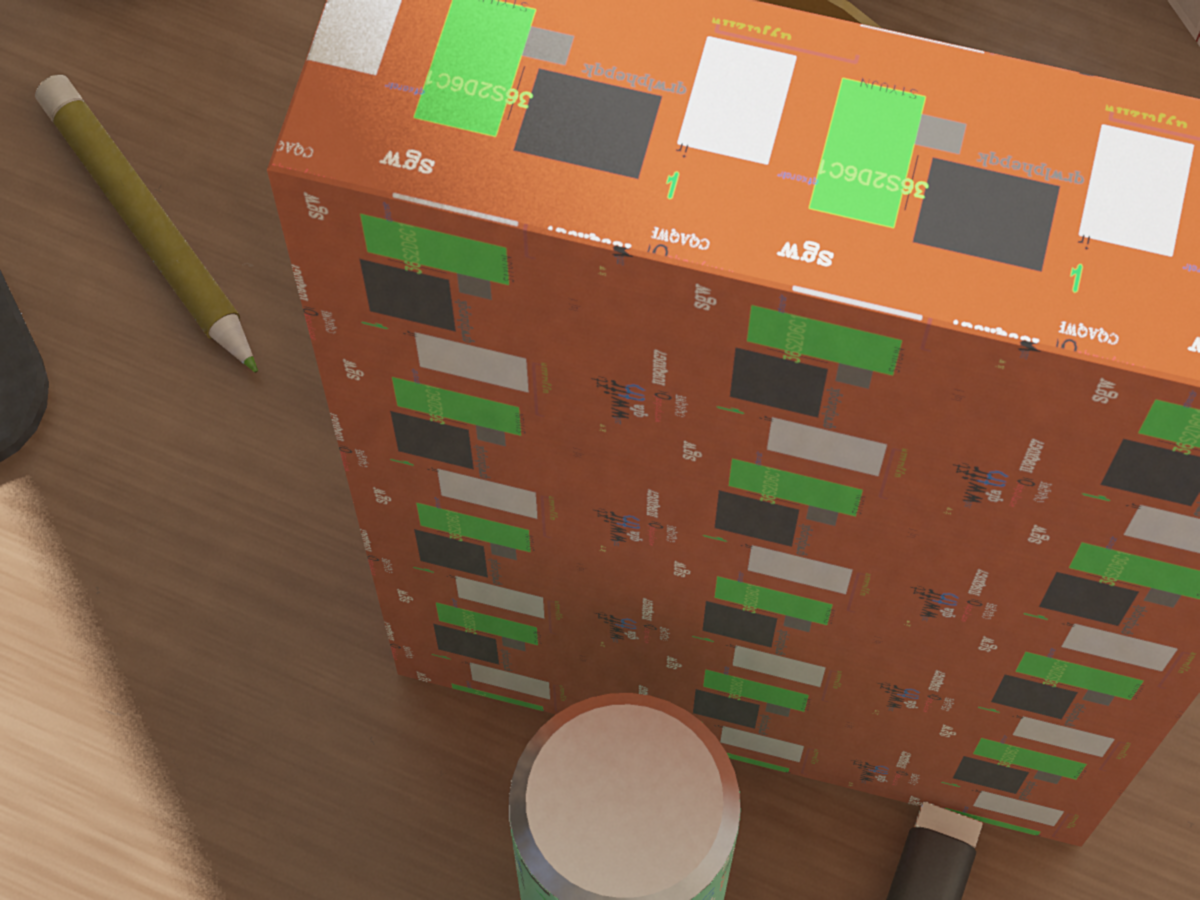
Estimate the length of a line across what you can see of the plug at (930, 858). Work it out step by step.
Actual size ≈ 1.9 cm
Edge pixels: (903, 850), (969, 871)
Size in pixels = √((969 − 903)² + (871 − 850)²) = 69 px
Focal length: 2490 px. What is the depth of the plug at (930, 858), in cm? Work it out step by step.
Distance from the camera = focal length × actual size / size in pixels = 2490 × 1.9 / 69 = 68.6 cm
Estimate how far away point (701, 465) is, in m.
0.513
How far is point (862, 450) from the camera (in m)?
0.484
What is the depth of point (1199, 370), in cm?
42.3
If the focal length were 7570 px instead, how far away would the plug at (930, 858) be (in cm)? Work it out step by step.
Distance from the camera = focal length × actual size / size in pixels = 7570 × 1.9 / 69 = 208.4 cm
